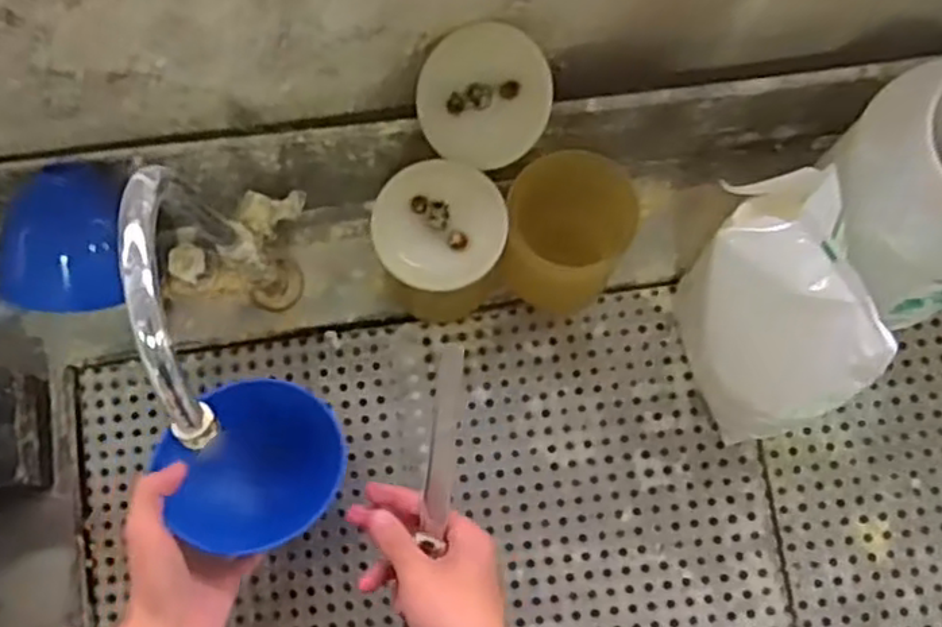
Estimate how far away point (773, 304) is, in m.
0.53
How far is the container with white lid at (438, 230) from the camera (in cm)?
68.0
